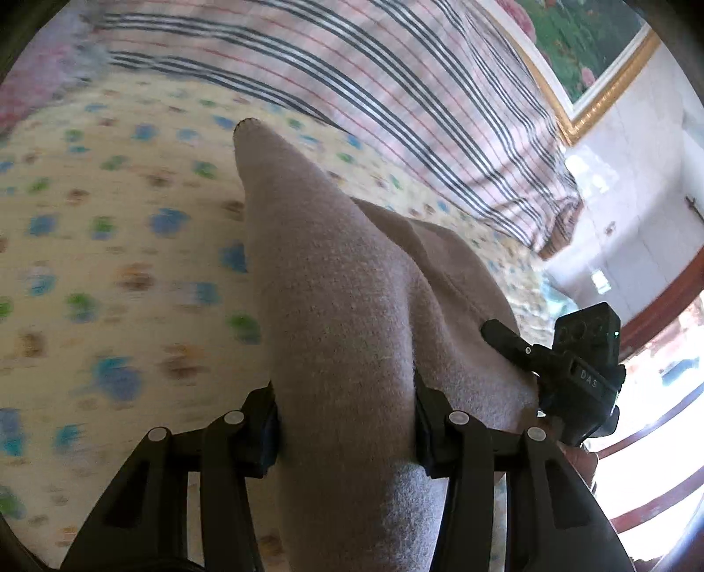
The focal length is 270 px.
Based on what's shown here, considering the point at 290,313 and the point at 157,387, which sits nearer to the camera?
the point at 290,313

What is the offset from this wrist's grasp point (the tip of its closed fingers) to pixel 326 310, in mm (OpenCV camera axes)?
(-8, -29, -29)

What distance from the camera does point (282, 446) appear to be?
0.085 metres

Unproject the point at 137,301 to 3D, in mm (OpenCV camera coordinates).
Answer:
(-150, 5, 151)

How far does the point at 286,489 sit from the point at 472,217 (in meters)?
0.656

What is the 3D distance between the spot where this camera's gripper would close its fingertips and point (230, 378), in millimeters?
88

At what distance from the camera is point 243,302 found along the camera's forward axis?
0.200 metres

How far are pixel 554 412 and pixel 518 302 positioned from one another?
1.584 ft

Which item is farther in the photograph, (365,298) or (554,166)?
(554,166)

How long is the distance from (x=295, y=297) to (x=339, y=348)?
26 mm

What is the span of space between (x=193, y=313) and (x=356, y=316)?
0.440 ft

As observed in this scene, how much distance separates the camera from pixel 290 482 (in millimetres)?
80

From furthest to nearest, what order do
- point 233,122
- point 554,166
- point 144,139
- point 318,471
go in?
1. point 554,166
2. point 233,122
3. point 144,139
4. point 318,471

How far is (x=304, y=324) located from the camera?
9.9cm

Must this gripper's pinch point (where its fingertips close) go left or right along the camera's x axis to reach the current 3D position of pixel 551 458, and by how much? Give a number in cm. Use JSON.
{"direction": "right", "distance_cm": 6.2}

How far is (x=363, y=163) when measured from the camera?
0.395 m

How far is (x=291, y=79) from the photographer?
12.77 inches

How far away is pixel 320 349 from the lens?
0.095m

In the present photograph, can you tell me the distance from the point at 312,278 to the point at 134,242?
175mm

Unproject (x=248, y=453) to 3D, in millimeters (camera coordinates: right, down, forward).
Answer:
(-30, 48, 67)

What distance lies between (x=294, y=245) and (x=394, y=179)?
386 mm

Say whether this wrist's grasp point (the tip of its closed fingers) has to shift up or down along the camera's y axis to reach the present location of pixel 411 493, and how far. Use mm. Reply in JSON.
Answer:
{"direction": "down", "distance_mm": 39}

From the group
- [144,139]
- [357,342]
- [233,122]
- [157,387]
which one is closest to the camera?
[357,342]

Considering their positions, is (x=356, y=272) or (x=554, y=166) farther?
(x=554, y=166)

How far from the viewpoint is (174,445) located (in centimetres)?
6.5

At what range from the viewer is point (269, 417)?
0.273ft

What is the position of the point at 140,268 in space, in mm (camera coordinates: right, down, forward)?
(-159, -20, 163)
